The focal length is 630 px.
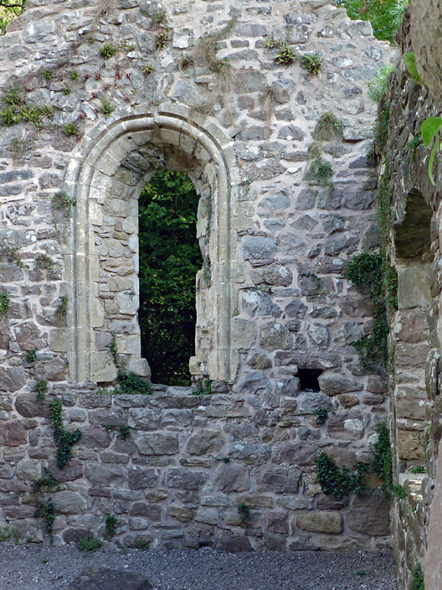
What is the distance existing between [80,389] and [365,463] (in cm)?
262

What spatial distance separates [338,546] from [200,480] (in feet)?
4.25

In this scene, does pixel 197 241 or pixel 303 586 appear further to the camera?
pixel 197 241

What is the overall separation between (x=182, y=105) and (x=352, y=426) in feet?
11.0

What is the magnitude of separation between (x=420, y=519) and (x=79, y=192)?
426 centimetres

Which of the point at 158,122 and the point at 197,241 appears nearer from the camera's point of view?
the point at 158,122

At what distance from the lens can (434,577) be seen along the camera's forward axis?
1054 millimetres

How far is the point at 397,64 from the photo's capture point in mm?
4370

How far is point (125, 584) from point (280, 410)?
194 centimetres

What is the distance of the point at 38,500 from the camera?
5847 millimetres

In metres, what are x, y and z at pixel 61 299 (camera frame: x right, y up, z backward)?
(-1.50, -0.04, -5.89)

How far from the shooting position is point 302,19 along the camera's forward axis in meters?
5.94

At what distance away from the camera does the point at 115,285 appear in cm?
620

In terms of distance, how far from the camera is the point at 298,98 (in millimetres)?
5889

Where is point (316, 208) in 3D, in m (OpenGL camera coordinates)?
(0.87, 0.79, -5.80)

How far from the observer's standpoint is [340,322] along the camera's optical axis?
5716 millimetres

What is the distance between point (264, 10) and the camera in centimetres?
597

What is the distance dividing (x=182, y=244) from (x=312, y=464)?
12.7 feet

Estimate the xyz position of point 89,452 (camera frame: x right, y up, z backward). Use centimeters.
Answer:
(-121, -144, -582)

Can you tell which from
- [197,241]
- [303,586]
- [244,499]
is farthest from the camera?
[197,241]

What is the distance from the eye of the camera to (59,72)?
6.11 m

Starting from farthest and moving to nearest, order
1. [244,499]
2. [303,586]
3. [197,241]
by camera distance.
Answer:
[197,241] → [244,499] → [303,586]

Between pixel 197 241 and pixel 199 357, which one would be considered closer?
pixel 199 357
